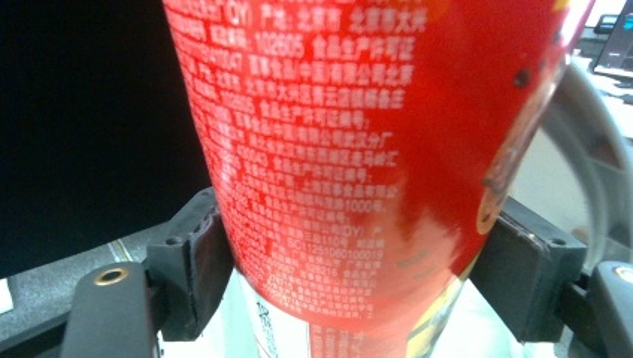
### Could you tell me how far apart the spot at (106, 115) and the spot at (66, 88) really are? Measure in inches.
Approximately 4.7 in

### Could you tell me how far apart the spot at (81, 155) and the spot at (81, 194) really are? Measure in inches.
Approximately 5.7 in

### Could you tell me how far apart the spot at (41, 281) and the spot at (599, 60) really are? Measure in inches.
Approximately 92.3 in

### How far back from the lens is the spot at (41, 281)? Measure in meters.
Approximately 1.106 m

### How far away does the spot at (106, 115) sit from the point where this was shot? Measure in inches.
Approximately 38.5 in

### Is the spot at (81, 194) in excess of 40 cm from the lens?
Yep

